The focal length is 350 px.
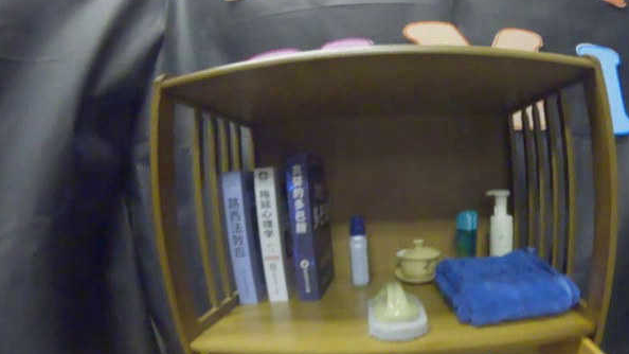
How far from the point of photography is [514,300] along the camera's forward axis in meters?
0.347

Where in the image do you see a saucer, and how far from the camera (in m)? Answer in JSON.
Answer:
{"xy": [417, 278], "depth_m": 0.553}

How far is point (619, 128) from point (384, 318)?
0.839m

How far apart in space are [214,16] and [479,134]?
2.549ft

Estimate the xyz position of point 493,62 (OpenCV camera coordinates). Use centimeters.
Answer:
(20.6, -17.5, 36.7)

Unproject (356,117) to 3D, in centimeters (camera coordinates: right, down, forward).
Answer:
(8.1, -14.3, 70.4)

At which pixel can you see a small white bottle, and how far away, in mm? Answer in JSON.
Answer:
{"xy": [359, 252], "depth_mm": 597}

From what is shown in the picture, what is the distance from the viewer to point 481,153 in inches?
26.13

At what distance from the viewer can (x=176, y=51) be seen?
814 millimetres

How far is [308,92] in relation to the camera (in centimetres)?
52.7

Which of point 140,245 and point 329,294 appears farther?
point 140,245

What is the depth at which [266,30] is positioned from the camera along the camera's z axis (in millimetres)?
816

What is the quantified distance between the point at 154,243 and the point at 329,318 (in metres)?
0.509

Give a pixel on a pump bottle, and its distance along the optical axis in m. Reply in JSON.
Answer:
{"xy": [500, 223], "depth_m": 0.560}

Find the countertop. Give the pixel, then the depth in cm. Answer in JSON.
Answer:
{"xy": [295, 332], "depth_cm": 41.0}

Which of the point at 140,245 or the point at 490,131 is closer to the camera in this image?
the point at 490,131

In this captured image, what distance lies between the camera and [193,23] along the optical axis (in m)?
0.831

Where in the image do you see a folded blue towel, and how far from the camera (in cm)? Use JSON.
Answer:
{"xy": [505, 285], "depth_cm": 37.3}

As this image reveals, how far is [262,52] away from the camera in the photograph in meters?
0.812

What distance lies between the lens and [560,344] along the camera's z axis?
33.5cm

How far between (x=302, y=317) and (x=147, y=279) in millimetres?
492

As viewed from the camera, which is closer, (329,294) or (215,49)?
(329,294)
